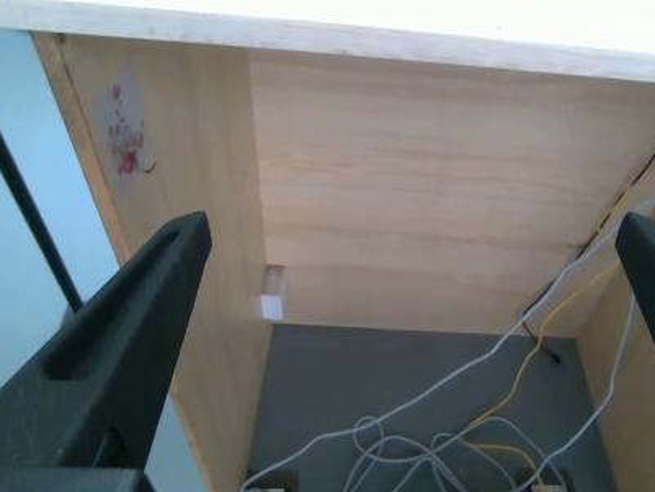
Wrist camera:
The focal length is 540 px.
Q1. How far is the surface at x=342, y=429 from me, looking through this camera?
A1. 118.1 cm.

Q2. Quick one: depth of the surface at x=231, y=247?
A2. 84.1 cm.

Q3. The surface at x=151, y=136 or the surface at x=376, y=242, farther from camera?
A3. The surface at x=376, y=242.

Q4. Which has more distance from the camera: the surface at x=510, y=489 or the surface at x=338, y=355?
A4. The surface at x=338, y=355.

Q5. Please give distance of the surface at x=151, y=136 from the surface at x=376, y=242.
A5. 69.6 cm.

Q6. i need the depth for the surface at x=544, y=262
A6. 114.7 cm.

